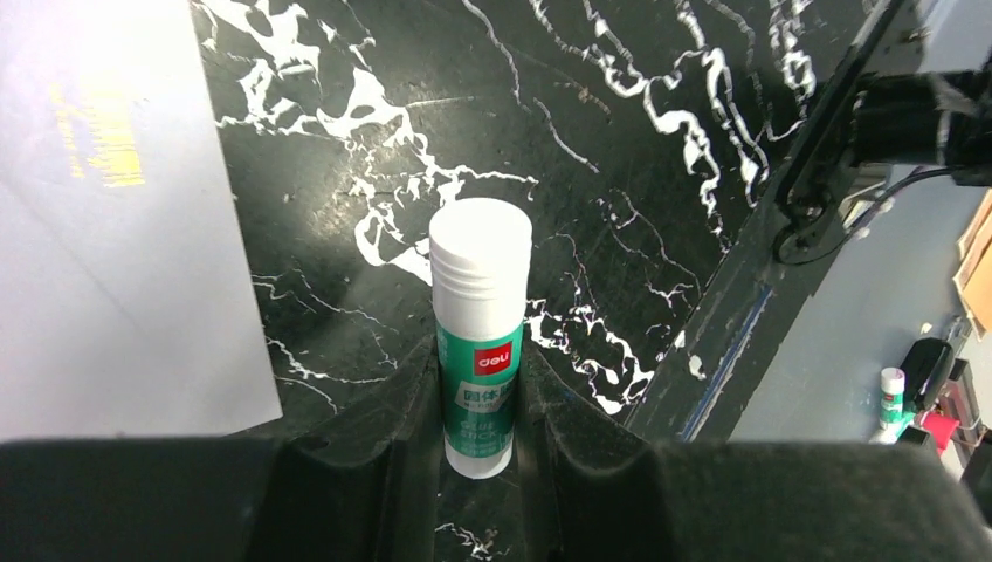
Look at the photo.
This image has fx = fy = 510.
[INFO] the glue stick seen at column 480, row 227 span across: 1.9cm
[INFO] measured distance the glue stick seen at column 480, row 227 to the green label seen at column 480, row 363: 3.2cm
[INFO] the glue stick seen at column 480, row 227 z-depth: 9.8cm
